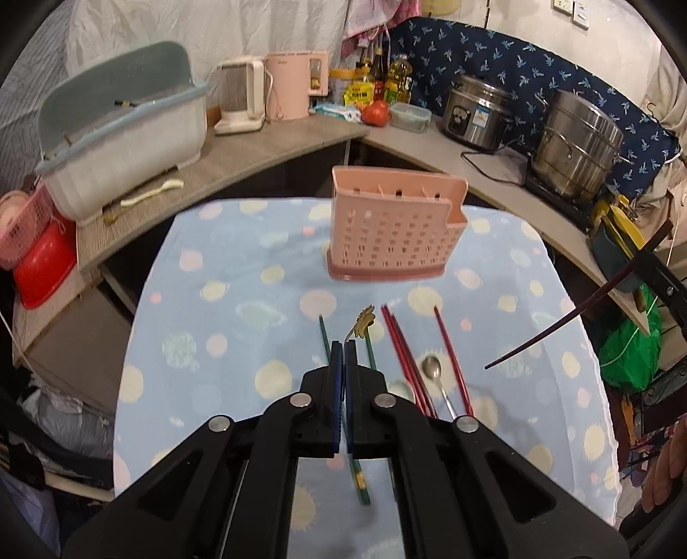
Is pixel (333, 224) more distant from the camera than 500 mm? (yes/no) No.
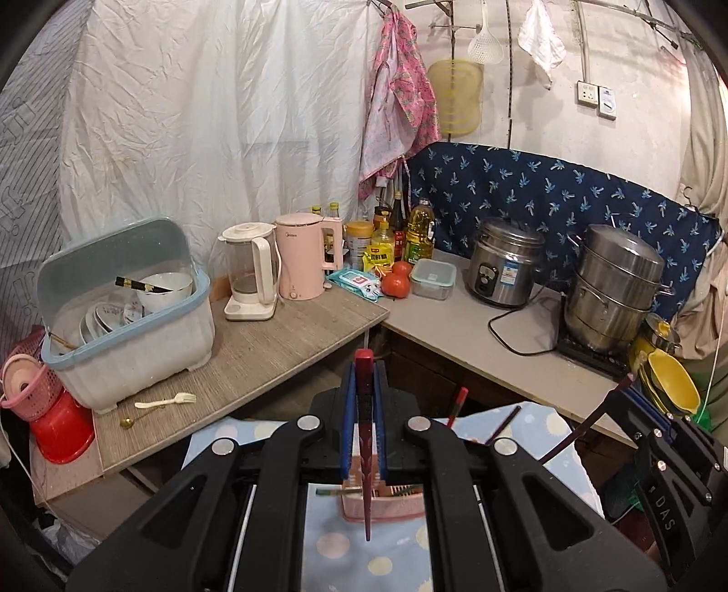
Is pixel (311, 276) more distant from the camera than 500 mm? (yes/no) Yes.
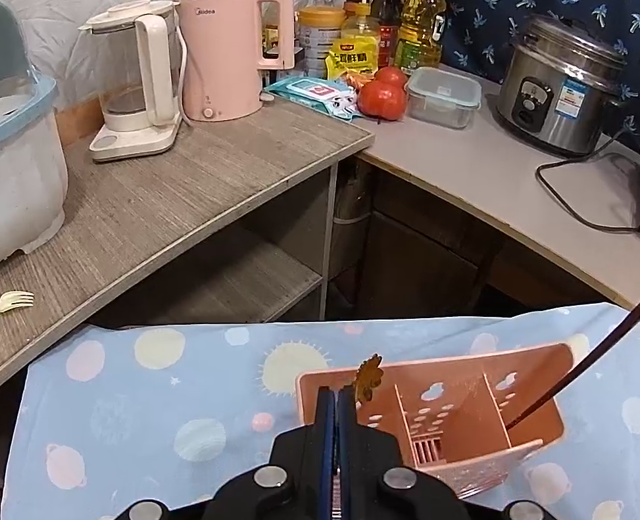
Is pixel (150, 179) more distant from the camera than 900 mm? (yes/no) No.
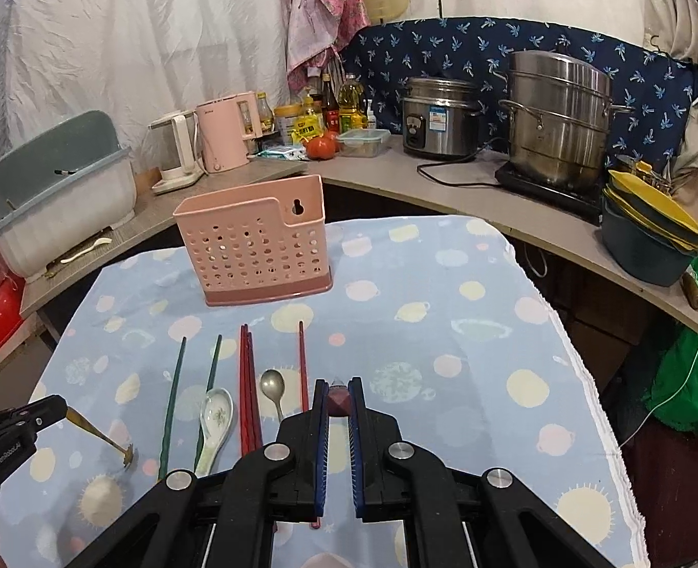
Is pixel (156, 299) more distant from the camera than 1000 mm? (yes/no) No.
